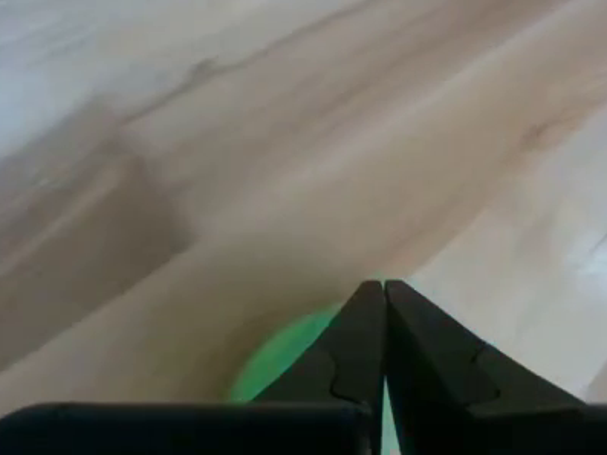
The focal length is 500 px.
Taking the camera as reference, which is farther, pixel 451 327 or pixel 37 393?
pixel 37 393

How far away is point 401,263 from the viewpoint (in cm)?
15.0

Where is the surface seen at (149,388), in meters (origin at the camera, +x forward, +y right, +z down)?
(0.120, -0.036, 0.038)

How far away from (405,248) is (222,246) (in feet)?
0.186

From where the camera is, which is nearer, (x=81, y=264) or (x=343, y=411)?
(x=343, y=411)

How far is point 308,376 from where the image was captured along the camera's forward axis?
0.064 meters

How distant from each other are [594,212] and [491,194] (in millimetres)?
57

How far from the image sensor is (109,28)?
0.377 ft

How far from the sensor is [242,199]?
0.129 m

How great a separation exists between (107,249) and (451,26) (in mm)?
124

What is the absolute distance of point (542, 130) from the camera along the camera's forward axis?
0.175 metres

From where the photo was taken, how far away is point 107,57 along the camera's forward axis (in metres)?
0.115

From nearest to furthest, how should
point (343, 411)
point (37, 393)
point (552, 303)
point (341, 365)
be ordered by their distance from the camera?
point (343, 411) < point (341, 365) < point (37, 393) < point (552, 303)

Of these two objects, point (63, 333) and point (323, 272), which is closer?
point (63, 333)

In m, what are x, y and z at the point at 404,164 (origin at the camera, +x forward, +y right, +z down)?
(0.150, 0.031, -0.019)

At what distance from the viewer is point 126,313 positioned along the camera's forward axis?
0.386 ft

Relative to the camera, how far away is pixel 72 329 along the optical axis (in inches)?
4.46

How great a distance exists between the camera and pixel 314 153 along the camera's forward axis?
13.7cm

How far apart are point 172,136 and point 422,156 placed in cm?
7.6

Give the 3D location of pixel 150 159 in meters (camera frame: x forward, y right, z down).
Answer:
(0.119, -0.036, -0.016)

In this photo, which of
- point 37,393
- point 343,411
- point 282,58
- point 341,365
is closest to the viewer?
point 343,411

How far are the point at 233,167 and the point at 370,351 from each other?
71 millimetres

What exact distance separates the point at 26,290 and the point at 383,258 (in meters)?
0.090
